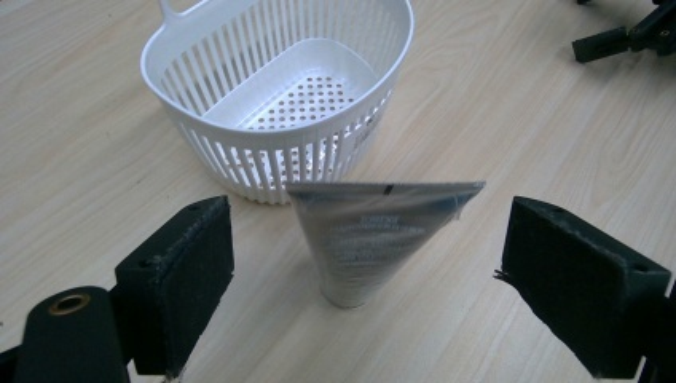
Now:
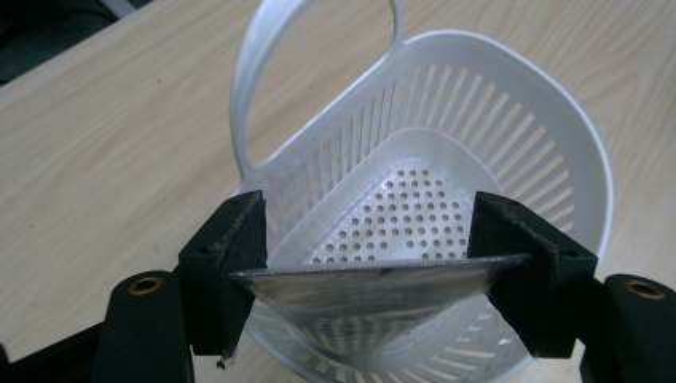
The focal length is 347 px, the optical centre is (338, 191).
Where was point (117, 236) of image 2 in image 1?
[73, 126]
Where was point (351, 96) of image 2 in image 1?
out of view
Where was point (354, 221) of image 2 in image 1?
[270, 111]
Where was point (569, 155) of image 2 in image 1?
[400, 24]
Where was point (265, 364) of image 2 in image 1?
hidden
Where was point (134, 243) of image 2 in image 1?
[89, 131]
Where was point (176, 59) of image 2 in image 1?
out of view
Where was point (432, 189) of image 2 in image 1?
[333, 89]
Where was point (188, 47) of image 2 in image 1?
out of view
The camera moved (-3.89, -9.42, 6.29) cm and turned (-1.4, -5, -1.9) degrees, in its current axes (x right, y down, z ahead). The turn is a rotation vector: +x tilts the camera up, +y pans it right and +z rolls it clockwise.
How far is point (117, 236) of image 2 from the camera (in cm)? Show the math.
Match in image 1: (73, 126)
Lens distortion: small
With the camera's turn undone = (73, 126) rotated by (1.4, 5, 1.9) degrees = (119, 113)
Parallax in y = 113 - 236 = -123 px
Pixels from centre = 113 - 191 = -78 px
Depth = (focal length * move down - pixels from centre * move ahead) / parallax = (347 * (-9.42) - (-78) * 6.29) / (-123) = (-3268.74 - (-490.62)) / (-123) = -2778.12 / (-123) = 22.6 cm
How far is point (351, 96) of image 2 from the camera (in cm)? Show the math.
Match in image 1: out of view, so can't triangulate
Estimated depth ~ 15.0 cm
